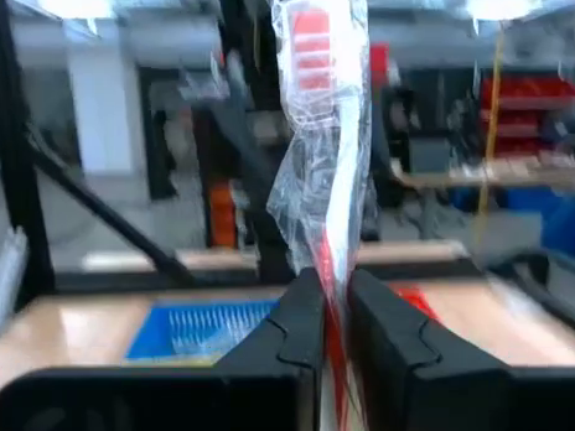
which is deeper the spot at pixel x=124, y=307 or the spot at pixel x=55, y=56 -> The spot at pixel x=55, y=56
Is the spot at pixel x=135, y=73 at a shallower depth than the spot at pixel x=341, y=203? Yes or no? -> No
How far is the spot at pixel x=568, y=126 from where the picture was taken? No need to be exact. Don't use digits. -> Four hundred eleven centimetres
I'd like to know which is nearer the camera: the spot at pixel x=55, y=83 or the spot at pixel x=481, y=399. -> The spot at pixel x=481, y=399
